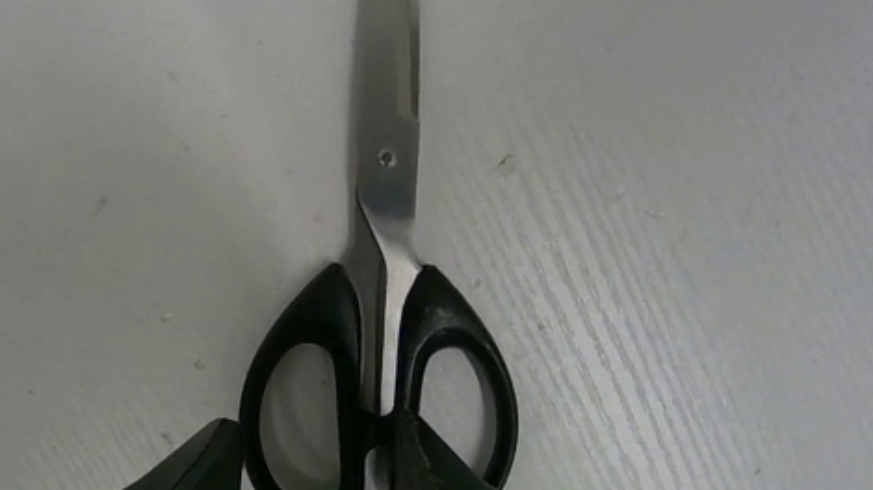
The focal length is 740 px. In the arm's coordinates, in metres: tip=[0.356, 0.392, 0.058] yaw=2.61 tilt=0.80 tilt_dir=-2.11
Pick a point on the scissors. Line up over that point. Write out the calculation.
Scissors: at (383, 312)
Going straight down, the gripper lands at: (321, 411)
Error right in the picture ≈ 0.014 m
Error up in the picture ≈ 0.023 m
Picture right, in the arm's axes = (cos(yaw), sin(yaw)) = (cos(2.61), sin(2.61)) = (-0.862, 0.507)
Picture up, in the arm's axes = (-sin(yaw), cos(yaw)) = (-0.507, -0.862)
Move = error right * picture right + error up * picture up = 0.014 * (-0.862, 0.507) + 0.023 * (-0.507, -0.862) = (-0.024, -0.013) m
New position = tip + move = (0.356, 0.392) + (-0.024, -0.013) = (0.332, 0.379) m
Distance to move = sqrt((-0.024)^2 + (-0.013)^2) = 0.027 m
Lined up already (within 0.02 m)? 0.027 >= 0.02, so no
